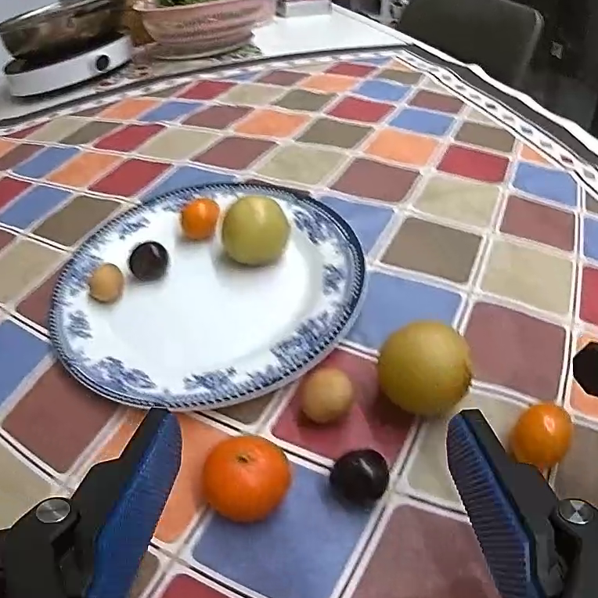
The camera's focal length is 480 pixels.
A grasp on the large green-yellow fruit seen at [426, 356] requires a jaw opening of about 46 mm.
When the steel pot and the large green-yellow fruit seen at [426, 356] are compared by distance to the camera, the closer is the large green-yellow fruit.
